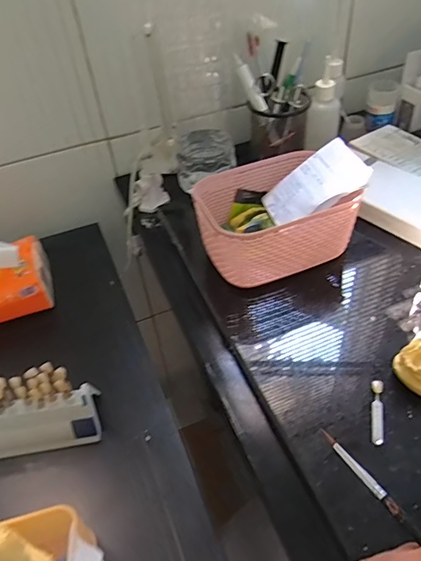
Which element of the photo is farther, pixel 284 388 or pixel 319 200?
pixel 319 200

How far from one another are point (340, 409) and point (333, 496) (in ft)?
0.239

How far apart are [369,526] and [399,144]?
56.1cm

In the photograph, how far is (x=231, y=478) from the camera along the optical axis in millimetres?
430

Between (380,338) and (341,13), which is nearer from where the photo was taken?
(380,338)

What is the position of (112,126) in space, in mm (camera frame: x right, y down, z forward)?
(-144, -225, 667)

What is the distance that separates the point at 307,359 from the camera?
430mm

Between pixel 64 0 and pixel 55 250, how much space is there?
1.047ft

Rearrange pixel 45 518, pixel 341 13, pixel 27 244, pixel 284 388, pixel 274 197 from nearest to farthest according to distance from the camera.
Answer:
pixel 45 518, pixel 284 388, pixel 274 197, pixel 27 244, pixel 341 13

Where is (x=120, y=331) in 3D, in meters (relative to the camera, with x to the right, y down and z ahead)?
(-0.114, 0.065, 0.568)

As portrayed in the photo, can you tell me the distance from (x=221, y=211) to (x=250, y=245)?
11.4 centimetres

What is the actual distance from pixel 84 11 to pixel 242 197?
31.0 centimetres

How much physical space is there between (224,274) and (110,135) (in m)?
0.321

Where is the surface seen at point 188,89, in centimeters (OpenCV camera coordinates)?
(-2.9, -25.3, 60.4)

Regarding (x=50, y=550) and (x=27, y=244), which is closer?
(x=50, y=550)

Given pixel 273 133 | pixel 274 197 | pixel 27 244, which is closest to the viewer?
pixel 274 197

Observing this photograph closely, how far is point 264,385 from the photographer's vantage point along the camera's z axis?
1.346 feet

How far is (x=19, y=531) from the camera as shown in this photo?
1.133ft

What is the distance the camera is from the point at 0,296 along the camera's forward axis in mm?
550

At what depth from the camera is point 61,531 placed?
0.350m

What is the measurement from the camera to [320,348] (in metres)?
0.436

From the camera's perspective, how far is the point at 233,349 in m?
0.463

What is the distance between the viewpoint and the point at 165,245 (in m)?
0.596
